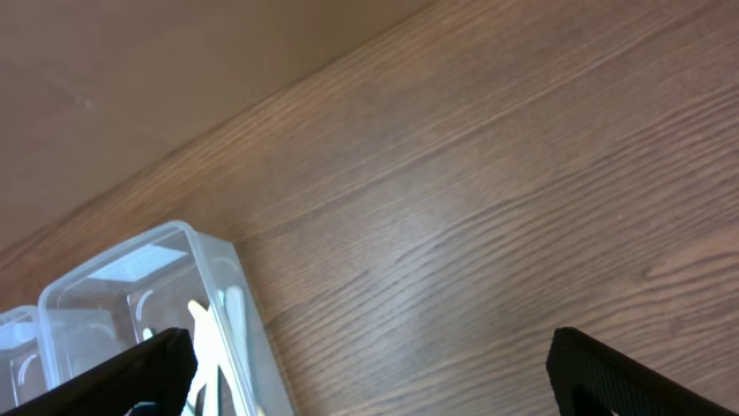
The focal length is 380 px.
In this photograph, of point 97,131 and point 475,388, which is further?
point 97,131

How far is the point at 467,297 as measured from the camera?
38.8 centimetres

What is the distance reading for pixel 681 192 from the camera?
362 mm

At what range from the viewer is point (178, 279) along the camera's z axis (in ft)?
1.518

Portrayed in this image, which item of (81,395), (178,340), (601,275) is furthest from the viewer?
(601,275)

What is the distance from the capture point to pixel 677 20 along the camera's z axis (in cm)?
39.3

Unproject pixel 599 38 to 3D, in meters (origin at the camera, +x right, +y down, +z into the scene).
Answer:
(0.257, -0.185, 0.408)

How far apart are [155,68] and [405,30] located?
0.942ft

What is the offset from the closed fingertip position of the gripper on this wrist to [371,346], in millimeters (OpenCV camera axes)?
(6, 114, 305)

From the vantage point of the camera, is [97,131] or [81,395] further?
[97,131]

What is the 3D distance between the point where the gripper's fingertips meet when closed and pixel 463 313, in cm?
31.7

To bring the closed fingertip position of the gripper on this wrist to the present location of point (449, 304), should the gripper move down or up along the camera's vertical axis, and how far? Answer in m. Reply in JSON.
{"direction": "down", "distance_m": 0.067}

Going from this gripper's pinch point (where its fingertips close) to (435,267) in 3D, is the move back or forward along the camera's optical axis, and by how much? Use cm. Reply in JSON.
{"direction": "forward", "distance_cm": 30.6}

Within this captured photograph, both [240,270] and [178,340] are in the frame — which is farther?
[240,270]

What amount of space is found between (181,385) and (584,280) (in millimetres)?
380

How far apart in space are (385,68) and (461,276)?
0.262 metres

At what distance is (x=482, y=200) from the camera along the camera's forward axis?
0.403 m

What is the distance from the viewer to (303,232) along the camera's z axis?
44.1cm

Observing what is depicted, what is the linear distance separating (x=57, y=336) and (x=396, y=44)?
19.47 inches

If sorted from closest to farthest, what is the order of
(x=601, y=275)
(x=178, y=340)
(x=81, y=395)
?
(x=81, y=395) < (x=178, y=340) < (x=601, y=275)

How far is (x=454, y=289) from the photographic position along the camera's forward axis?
39.2 centimetres

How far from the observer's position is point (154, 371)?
0.079 metres

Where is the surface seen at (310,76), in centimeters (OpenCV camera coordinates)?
(-7.2, -16.6, 48.0)

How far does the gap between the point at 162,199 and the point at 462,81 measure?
16.11 inches

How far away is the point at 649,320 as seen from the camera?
34.8cm

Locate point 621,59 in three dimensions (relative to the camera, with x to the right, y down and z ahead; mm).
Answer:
(275, -158, 398)

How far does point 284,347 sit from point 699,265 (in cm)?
42.2
